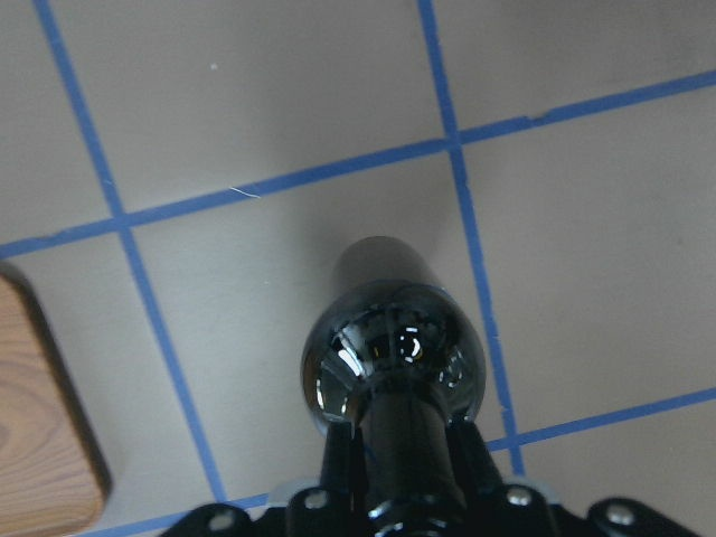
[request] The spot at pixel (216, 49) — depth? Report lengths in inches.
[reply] Maybe 13.7 inches.
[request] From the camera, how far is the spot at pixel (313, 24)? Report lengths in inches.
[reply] 13.6 inches, roughly.
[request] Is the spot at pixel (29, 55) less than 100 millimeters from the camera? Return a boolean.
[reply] False
